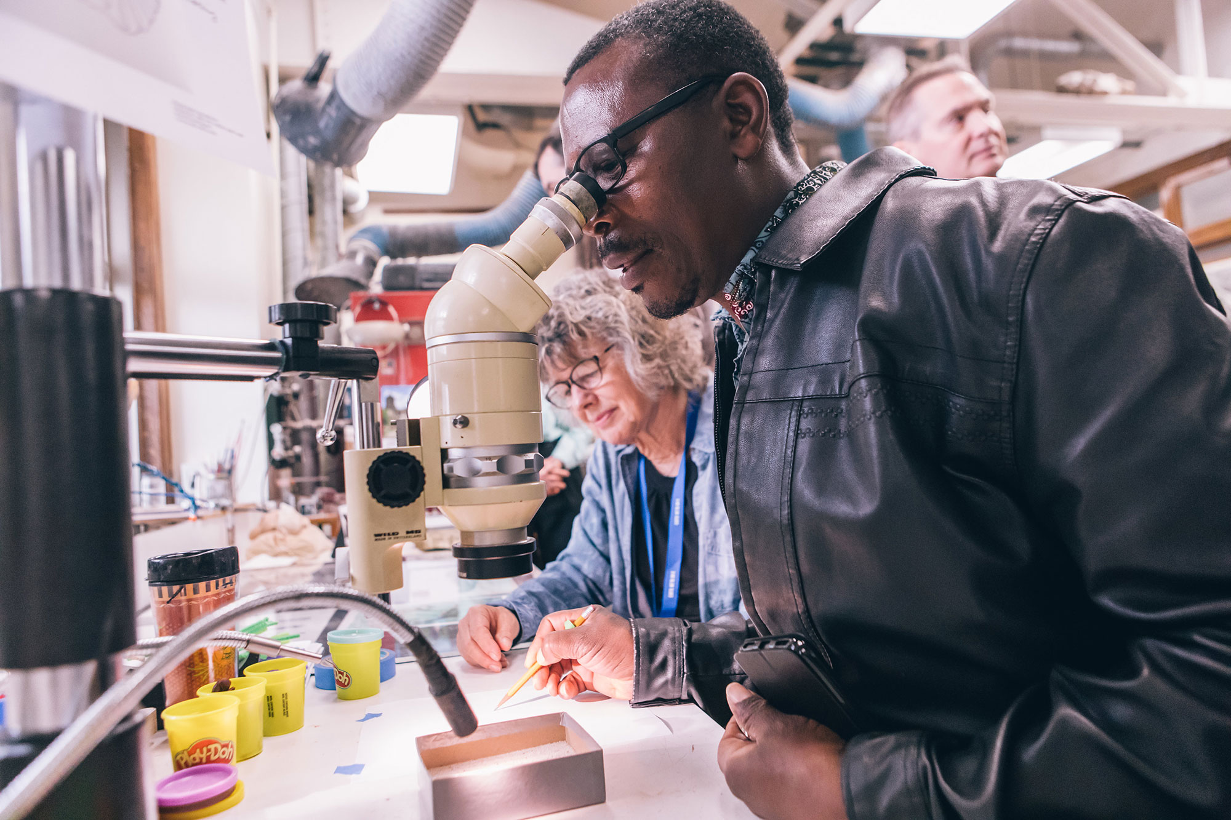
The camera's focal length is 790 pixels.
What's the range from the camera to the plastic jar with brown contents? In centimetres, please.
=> 72.9 cm, roughly.
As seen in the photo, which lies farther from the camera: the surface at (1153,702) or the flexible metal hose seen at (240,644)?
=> The flexible metal hose seen at (240,644), I'd say.
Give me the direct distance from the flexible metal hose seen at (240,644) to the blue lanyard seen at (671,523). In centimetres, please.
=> Around 64.0 cm.
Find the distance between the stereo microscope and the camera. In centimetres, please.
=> Depth: 62.4 cm.
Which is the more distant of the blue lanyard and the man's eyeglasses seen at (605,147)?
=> The more distant is the blue lanyard.
